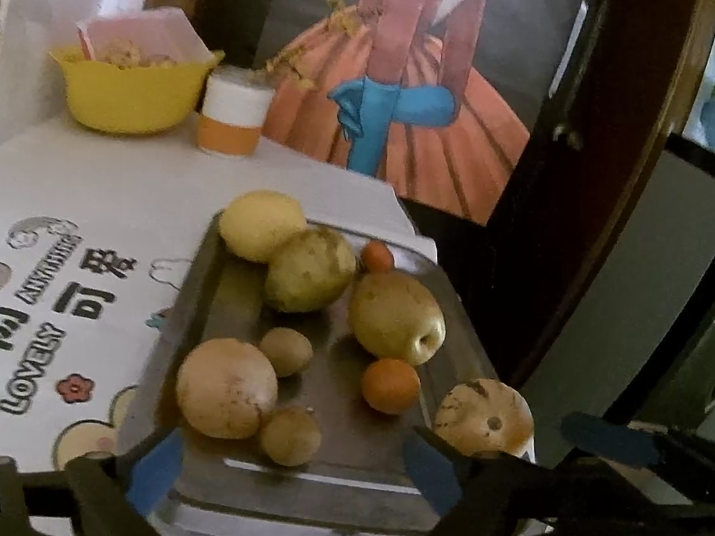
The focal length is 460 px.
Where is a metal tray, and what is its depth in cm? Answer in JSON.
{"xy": [353, 502], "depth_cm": 19.6}
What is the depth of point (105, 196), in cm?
36.8
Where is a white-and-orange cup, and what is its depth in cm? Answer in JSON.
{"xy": [239, 96], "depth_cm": 48.3}
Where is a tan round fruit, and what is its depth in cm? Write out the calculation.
Pixel: (226, 382)
Edge pixels: (176, 388), (277, 388)
Span in the image = 277 − 176 = 101 px
Physical span ≈ 4.5 cm
Distance from the camera = focal length × physical span / span in the image = 460 × 4.5 / 101 = 20.5 cm
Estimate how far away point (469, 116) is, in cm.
83.1
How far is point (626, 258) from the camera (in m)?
0.686
